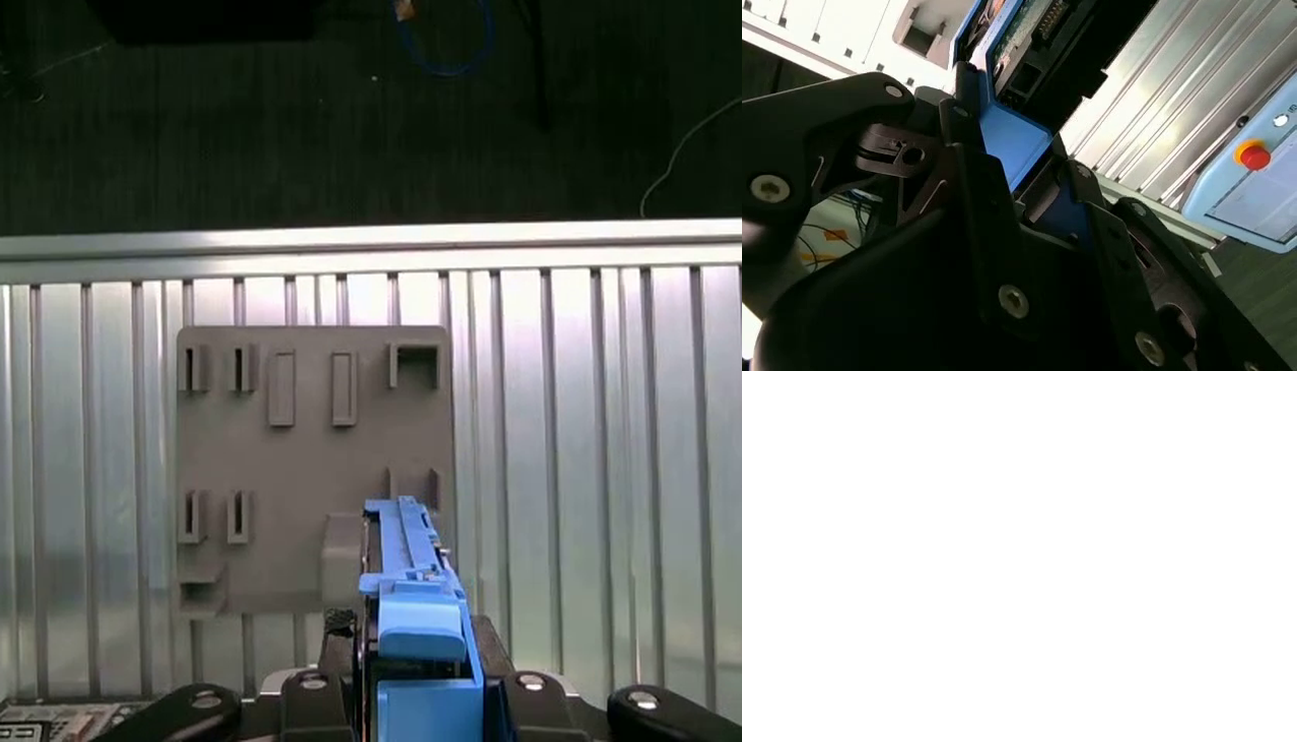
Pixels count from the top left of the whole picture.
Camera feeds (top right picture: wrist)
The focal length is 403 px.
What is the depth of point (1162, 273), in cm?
10.9
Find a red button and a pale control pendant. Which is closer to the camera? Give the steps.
Red button: at (1255, 157), depth ≈ 47.1 cm
Pale control pendant: at (1257, 193), depth ≈ 53.3 cm
Depths: 47.1 < 53.3
Answer: red button
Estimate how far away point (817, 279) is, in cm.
6.2
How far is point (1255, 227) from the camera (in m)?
0.569
